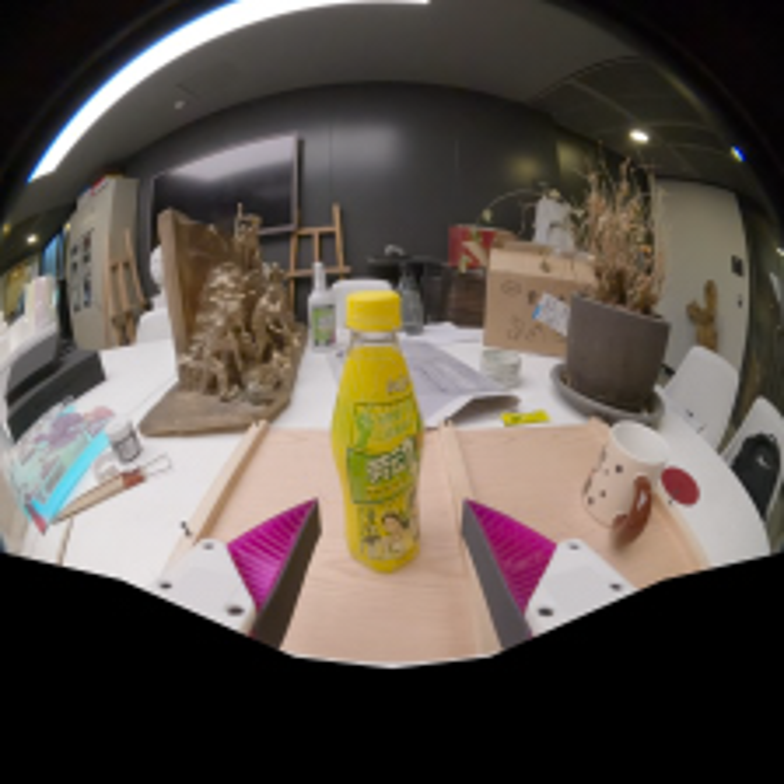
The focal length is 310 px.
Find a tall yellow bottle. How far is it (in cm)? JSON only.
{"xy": [376, 421], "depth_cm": 17.7}
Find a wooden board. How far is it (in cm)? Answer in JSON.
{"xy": [435, 607], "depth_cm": 20.4}
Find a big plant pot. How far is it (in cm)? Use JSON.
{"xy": [614, 355], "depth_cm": 41.0}
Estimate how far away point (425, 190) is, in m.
2.052
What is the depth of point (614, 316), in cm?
38.8
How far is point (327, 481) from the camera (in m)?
0.350
